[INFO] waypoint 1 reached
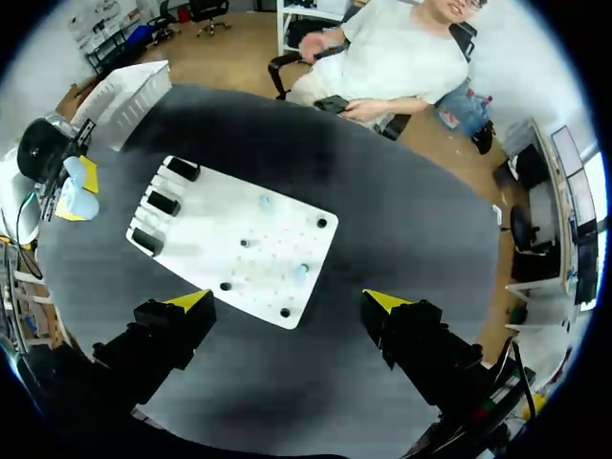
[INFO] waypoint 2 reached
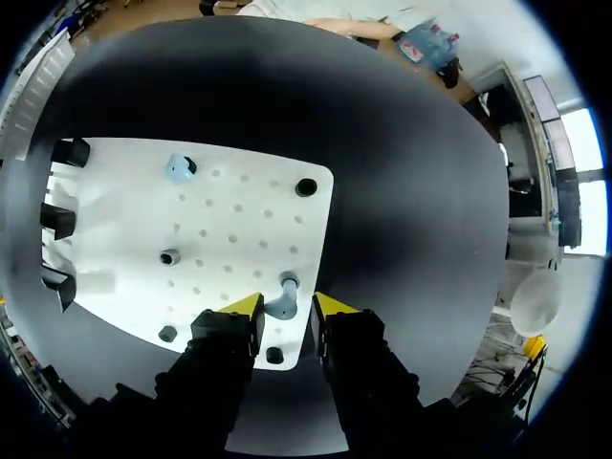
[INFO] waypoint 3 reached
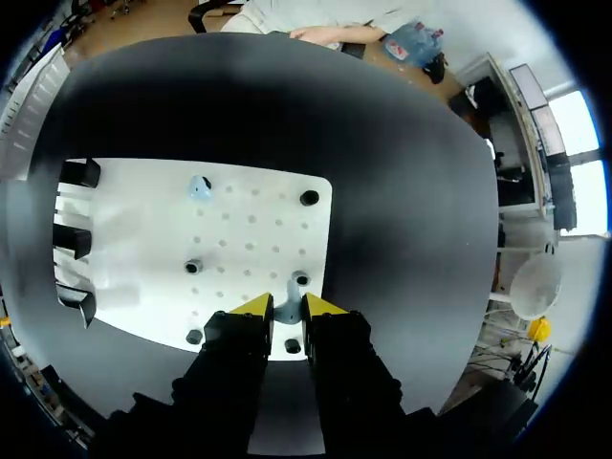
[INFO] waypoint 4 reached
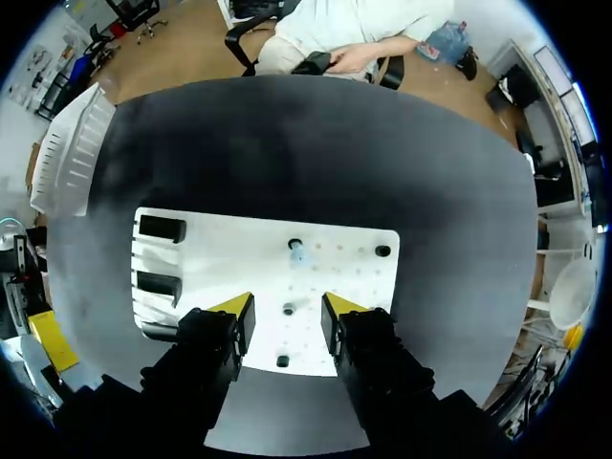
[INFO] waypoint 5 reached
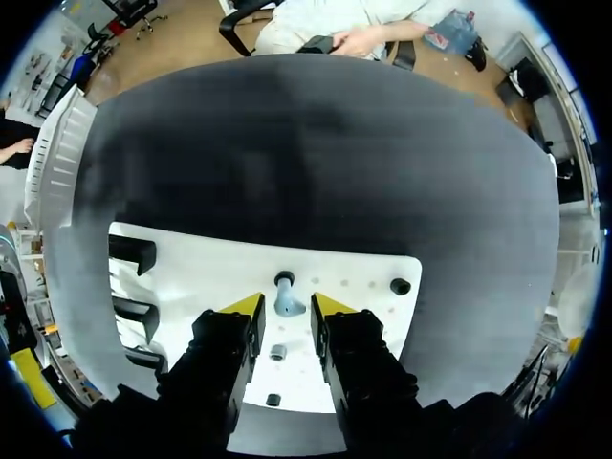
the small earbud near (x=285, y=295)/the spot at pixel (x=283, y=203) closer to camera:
small earbud near (x=285, y=295)
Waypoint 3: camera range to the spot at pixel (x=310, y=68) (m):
0.173
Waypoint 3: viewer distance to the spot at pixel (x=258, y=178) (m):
0.150
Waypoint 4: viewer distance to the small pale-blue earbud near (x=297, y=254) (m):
0.176
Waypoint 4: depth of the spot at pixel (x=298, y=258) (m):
0.177
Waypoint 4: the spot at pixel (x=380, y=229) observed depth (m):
0.187
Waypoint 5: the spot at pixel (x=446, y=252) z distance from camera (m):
0.133
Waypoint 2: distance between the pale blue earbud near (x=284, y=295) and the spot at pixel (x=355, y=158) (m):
0.117
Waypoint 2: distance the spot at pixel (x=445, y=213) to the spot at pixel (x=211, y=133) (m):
0.234
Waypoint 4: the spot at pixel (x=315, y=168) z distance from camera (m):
0.195
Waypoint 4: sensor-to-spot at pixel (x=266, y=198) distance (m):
0.195
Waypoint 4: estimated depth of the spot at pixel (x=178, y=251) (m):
0.187
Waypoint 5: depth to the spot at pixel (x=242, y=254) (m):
0.139
